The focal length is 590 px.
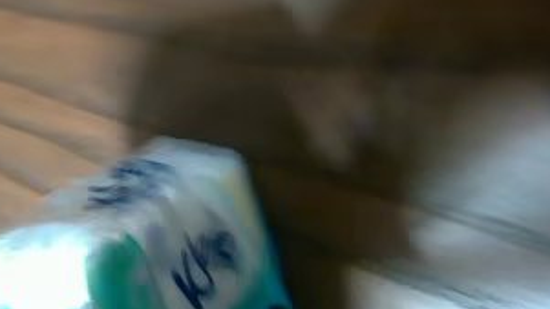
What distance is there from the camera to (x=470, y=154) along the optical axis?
8.0 centimetres

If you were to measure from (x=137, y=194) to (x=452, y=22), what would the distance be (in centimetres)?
4.6

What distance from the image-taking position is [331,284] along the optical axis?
104mm

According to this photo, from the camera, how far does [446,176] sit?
0.083m

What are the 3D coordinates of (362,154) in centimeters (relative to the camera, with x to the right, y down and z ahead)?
(1.2, 0.0, 8.8)

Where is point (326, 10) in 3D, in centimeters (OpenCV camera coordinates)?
(0.6, -1.9, 7.9)

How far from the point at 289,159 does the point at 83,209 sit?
0.033m

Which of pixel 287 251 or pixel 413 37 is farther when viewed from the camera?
pixel 287 251

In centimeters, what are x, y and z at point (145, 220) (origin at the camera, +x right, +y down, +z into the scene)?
(-1.7, 0.9, 7.7)

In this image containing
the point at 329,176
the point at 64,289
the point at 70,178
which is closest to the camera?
the point at 64,289

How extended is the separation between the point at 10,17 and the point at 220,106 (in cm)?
4.9

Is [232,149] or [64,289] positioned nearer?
[64,289]

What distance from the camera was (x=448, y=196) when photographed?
8.5cm

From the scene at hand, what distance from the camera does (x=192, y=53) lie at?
3.67 inches

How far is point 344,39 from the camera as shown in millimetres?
80

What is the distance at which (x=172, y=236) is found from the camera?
8.0 centimetres

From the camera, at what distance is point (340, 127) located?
0.087 metres

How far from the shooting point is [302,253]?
10.3 centimetres

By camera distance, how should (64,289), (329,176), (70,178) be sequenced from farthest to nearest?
1. (70,178)
2. (329,176)
3. (64,289)

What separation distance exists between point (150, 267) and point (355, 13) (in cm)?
4.2

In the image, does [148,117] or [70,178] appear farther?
[70,178]
